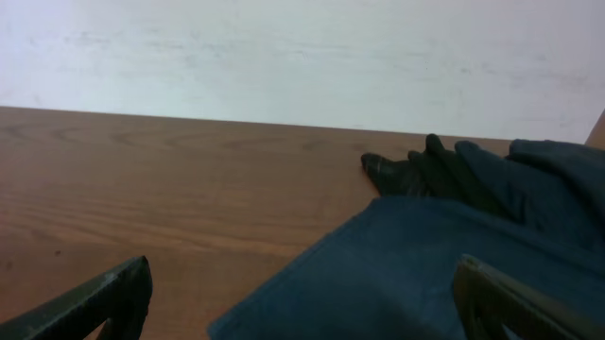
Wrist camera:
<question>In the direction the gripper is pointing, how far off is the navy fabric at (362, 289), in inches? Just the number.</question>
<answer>5</answer>
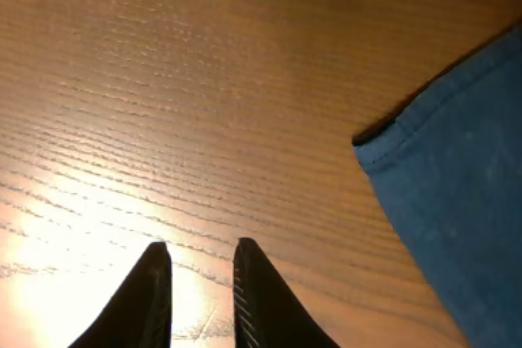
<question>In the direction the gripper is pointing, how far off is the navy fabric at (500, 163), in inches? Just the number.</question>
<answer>4</answer>
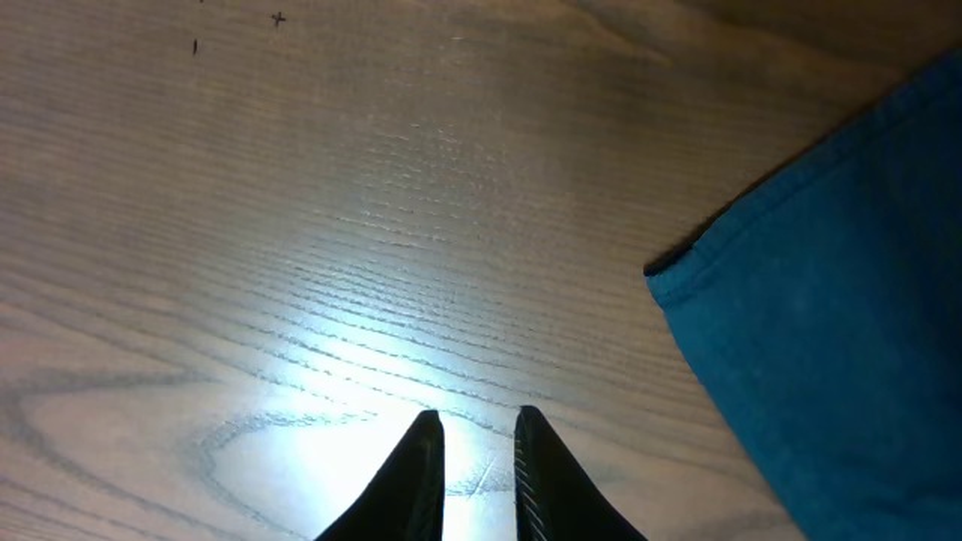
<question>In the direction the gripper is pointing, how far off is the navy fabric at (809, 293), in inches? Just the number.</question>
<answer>4</answer>
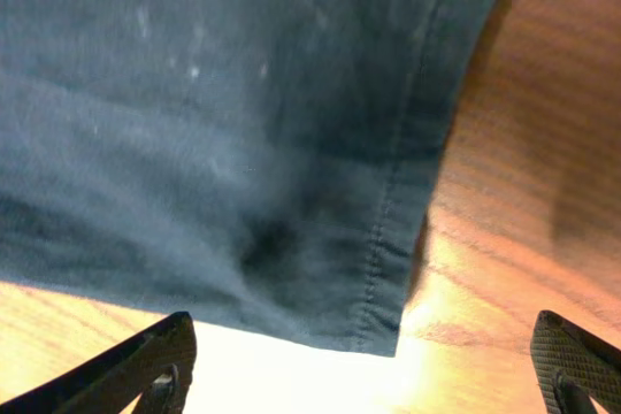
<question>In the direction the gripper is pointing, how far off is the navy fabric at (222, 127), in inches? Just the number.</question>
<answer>2</answer>
